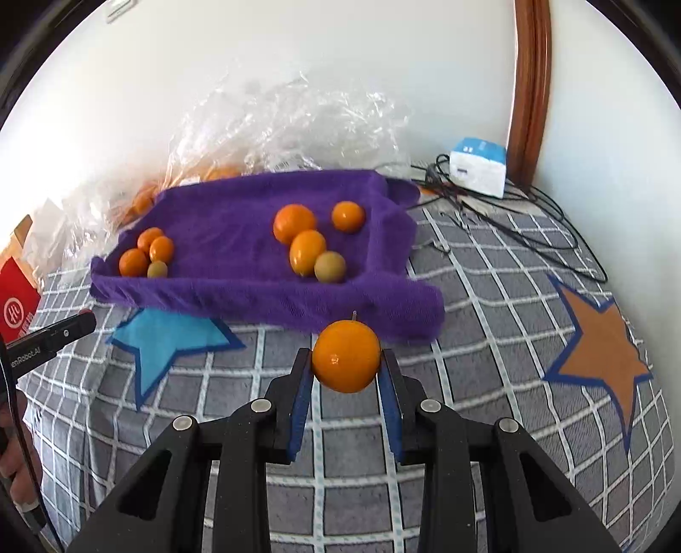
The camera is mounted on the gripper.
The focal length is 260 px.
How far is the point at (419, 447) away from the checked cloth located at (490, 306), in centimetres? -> 16.5cm
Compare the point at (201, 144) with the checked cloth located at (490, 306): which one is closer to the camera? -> the checked cloth located at (490, 306)
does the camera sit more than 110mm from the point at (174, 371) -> yes
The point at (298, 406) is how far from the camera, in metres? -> 0.082m
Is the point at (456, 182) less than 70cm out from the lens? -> yes
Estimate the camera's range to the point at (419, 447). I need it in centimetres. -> 6.4cm
